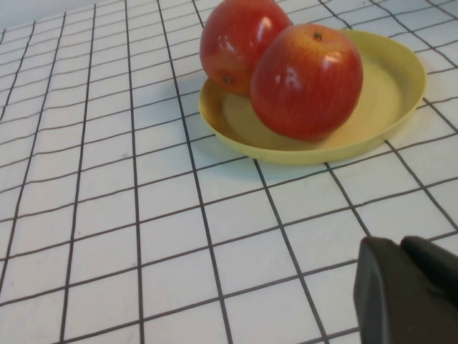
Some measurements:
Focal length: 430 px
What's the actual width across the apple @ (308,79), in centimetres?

Roughly 7.5 cm.

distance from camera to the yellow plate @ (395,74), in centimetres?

Roughly 36.7 cm.

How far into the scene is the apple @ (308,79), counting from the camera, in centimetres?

Roughly 28.7 cm.

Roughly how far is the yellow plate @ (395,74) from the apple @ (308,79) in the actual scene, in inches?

Roughly 4.8 in.

